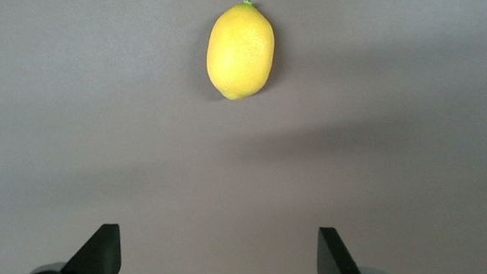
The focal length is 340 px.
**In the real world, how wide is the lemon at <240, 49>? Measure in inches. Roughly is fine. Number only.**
2

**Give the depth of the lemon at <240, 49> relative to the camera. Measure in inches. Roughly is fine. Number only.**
11

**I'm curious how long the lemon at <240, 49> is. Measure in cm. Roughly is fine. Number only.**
8

